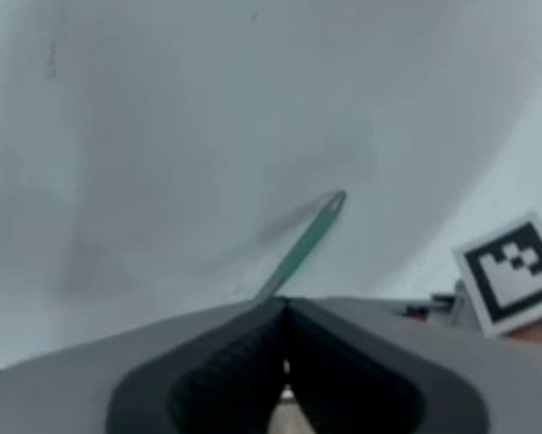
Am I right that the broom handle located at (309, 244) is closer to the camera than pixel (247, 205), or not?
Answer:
No.
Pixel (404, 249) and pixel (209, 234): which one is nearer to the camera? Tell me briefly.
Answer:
Pixel (209, 234) is nearer the lens.
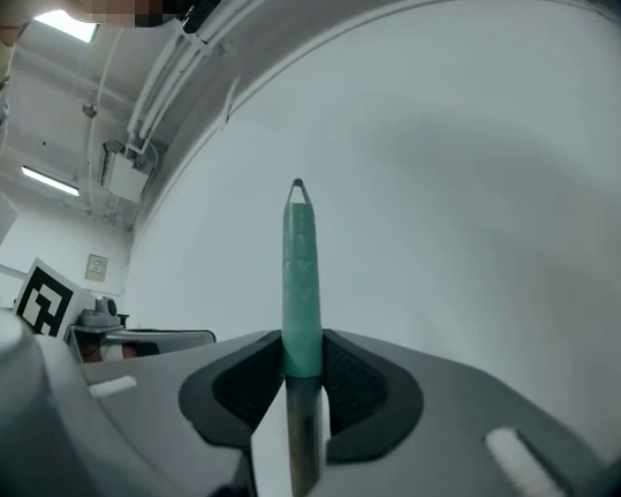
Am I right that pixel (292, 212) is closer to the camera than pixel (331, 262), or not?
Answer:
Yes.
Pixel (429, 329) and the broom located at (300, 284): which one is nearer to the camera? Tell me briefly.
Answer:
The broom located at (300, 284) is nearer the lens.
